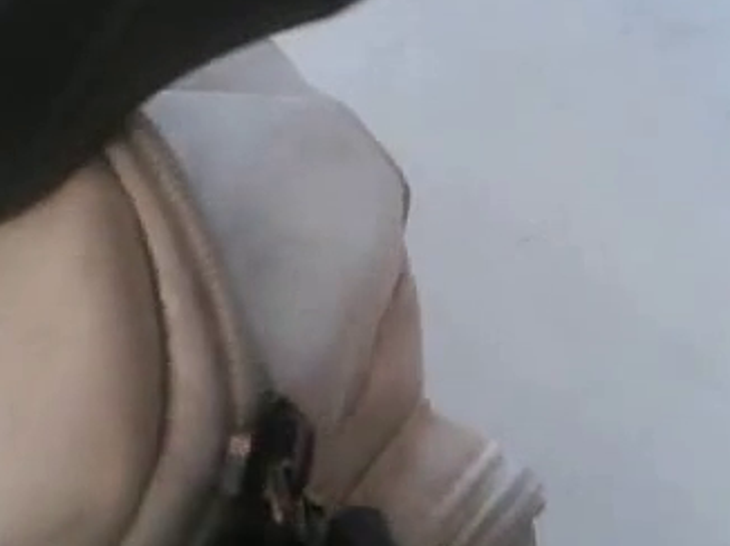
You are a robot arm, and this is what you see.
what is distance of the spot at pixel 616,23 to the camera
Measure in mm. Number only.
=> 427
What's the z-distance of the spot at pixel 525,377 from the camera? Measure in mm. Number only.
=> 333
distance camera the spot at pixel 728,101
Measure in mm. Number only.
=> 405
Work out whether the spot at pixel 637,437 or the spot at pixel 529,88 is the more distant one.
=> spot at pixel 529,88
What's the range from the camera to the spot at pixel 587,343? Measure in mm. Number only.
=> 341
What is the depth value of the spot at pixel 495,392? Measure in mm. Number only.
=> 329
